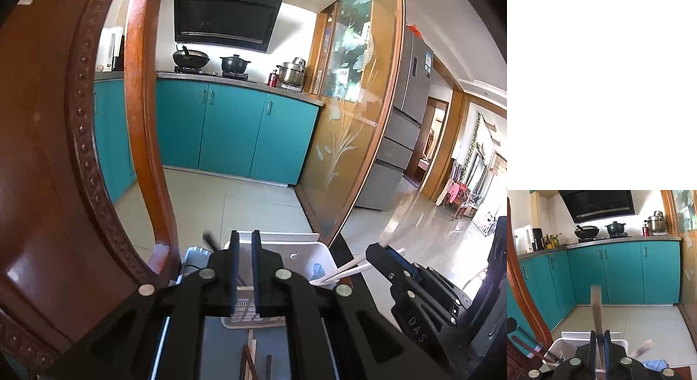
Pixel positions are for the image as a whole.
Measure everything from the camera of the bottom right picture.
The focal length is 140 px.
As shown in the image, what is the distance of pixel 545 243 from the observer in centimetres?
175.2

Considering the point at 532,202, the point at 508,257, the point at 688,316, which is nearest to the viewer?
the point at 508,257

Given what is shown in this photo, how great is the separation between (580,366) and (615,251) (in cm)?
144.1

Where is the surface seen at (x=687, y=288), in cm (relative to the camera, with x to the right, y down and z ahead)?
(84.5, 1.0, 116.5)

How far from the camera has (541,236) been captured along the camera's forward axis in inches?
53.01

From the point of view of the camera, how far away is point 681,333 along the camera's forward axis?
39.18 inches

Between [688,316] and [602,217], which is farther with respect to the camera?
[602,217]

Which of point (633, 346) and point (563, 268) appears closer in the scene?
point (633, 346)

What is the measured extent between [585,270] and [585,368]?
154.5 centimetres

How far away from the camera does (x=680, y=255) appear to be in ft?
4.235

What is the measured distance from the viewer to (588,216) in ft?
5.789

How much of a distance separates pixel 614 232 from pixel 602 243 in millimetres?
290

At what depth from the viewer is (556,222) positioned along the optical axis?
1.970m

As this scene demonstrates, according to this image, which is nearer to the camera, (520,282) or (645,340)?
(520,282)

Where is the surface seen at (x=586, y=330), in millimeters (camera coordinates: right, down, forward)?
(-150, 432, 1236)

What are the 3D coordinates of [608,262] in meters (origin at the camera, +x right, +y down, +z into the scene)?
(0.076, -0.251, 1.497)

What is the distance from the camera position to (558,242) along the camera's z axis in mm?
2001

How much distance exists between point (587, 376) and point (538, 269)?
117.2 centimetres

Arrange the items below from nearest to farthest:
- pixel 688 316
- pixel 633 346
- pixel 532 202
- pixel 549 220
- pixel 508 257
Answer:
pixel 508 257 → pixel 633 346 → pixel 688 316 → pixel 532 202 → pixel 549 220

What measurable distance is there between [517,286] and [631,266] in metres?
1.276

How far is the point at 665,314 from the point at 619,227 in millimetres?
1157

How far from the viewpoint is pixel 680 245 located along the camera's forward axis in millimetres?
1256

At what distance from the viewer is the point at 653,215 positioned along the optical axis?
1534 millimetres
